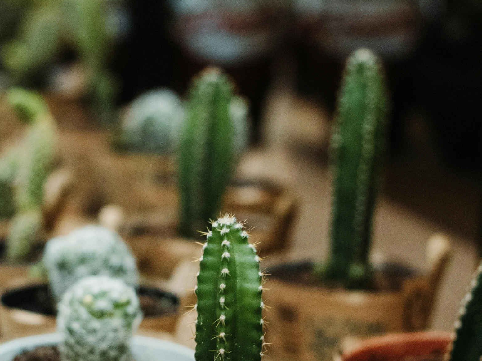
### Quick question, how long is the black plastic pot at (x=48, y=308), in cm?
8.0 cm

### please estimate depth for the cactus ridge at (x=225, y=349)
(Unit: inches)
16.6 in

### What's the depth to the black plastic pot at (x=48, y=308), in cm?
61.7 cm

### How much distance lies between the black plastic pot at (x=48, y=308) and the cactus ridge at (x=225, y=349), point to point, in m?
0.211 m

